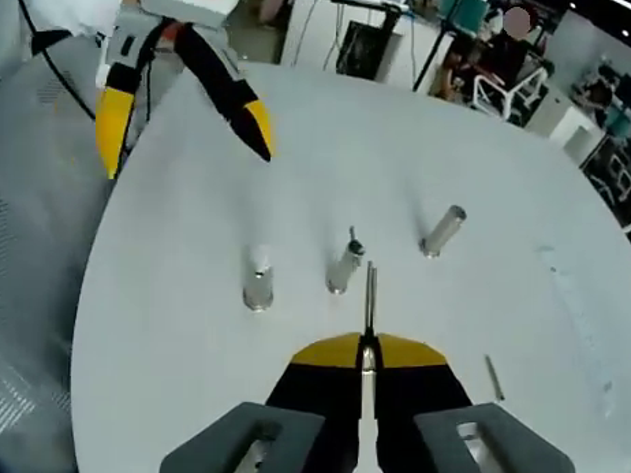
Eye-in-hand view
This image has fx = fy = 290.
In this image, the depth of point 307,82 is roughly 0.49 metres.
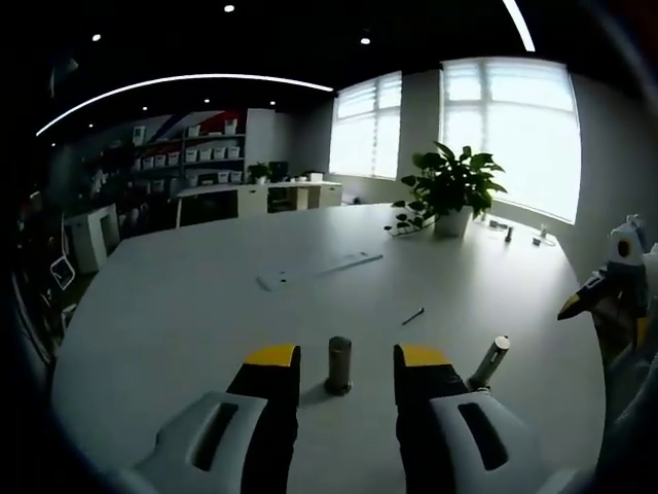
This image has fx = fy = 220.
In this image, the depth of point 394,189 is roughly 3.13 metres.
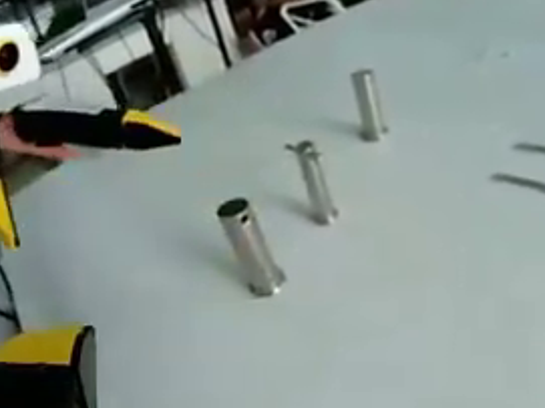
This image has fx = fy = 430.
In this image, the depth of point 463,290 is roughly 0.22 metres.
